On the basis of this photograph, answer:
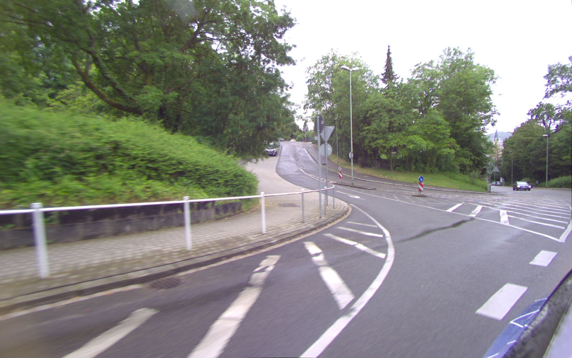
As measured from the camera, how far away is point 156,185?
292 inches

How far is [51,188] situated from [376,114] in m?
35.4

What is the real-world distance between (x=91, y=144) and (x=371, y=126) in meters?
31.7

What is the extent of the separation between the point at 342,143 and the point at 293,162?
30.5 ft

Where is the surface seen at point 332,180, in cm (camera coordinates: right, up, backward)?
(518, -44, -3076)

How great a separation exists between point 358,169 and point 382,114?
787cm

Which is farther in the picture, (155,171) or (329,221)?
(329,221)

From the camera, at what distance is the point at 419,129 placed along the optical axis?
112 ft

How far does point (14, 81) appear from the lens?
343 inches

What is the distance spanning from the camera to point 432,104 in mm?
38393

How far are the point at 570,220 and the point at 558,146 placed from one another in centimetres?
7084

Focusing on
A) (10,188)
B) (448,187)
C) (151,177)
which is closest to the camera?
(10,188)

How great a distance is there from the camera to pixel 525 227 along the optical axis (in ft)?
29.5

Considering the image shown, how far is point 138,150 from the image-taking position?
292 inches

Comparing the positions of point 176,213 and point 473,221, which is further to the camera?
point 473,221

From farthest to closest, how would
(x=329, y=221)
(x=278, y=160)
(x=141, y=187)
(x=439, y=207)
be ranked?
1. (x=278, y=160)
2. (x=439, y=207)
3. (x=329, y=221)
4. (x=141, y=187)

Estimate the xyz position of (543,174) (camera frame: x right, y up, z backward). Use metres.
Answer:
(60.37, 0.33, -68.38)

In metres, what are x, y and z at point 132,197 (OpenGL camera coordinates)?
(-3.34, -0.46, -6.60)

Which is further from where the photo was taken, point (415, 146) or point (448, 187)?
point (415, 146)

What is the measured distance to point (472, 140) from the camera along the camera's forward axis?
3920 cm

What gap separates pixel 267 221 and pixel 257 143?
615 cm

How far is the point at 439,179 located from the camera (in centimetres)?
3386

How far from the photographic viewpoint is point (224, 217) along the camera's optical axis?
905cm
